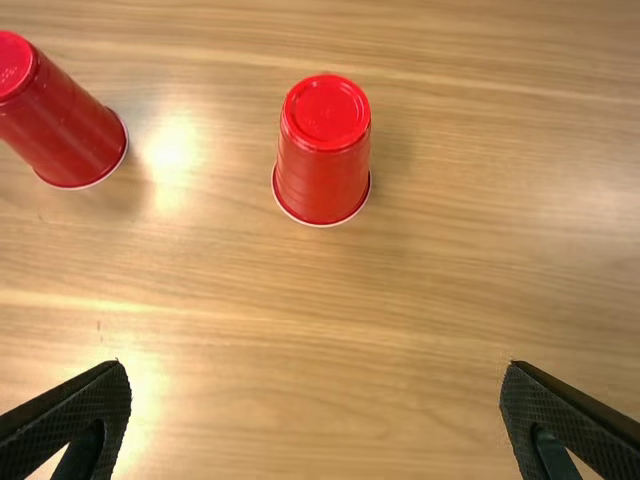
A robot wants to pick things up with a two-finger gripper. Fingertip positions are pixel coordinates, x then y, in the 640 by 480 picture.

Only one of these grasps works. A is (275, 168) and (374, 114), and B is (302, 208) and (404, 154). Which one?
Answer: A

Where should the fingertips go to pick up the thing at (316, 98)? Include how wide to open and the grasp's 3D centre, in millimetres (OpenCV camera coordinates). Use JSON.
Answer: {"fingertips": [[267, 141], [380, 152]], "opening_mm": 87, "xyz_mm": [8, -72, 297]}

